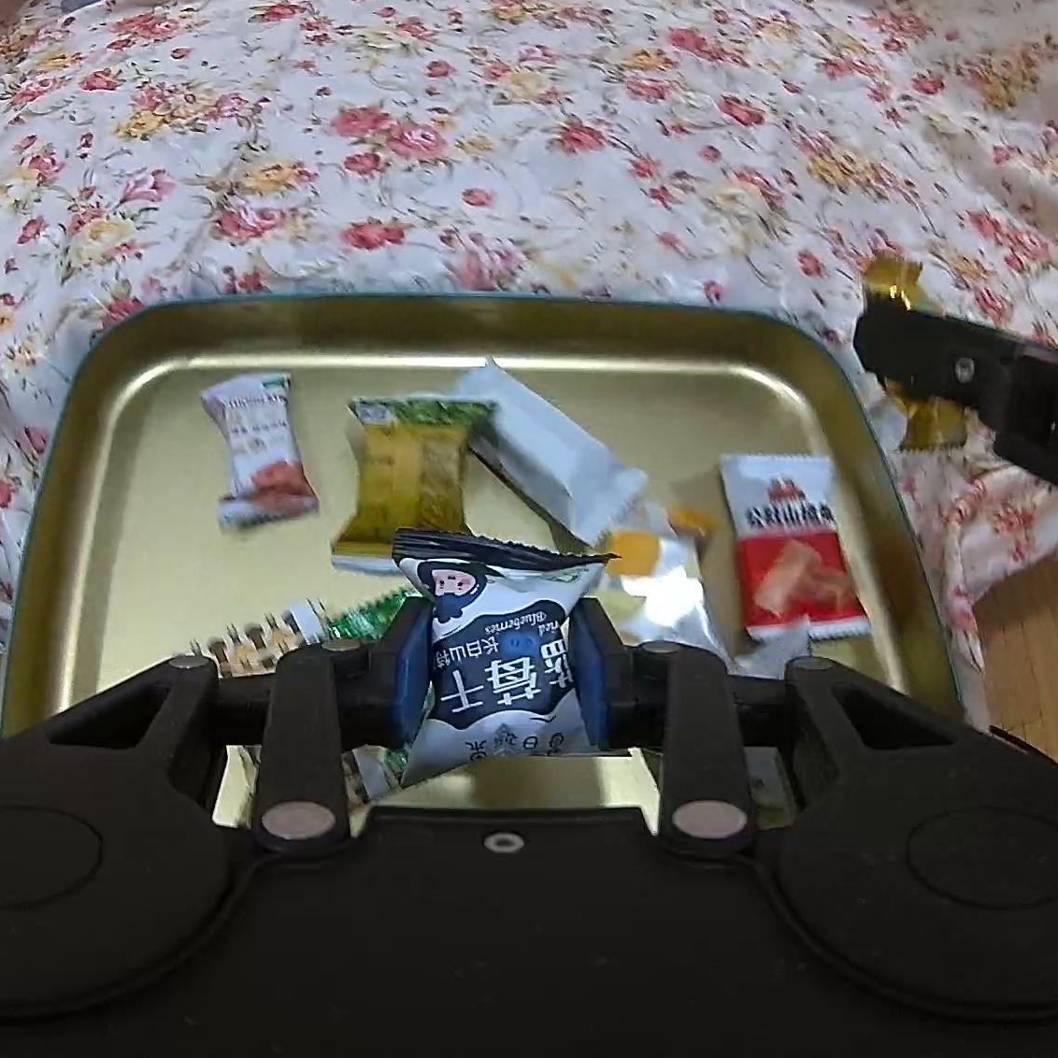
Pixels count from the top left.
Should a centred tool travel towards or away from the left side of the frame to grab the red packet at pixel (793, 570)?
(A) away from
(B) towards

A

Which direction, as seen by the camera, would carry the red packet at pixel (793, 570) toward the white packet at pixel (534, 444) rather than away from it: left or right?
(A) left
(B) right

A

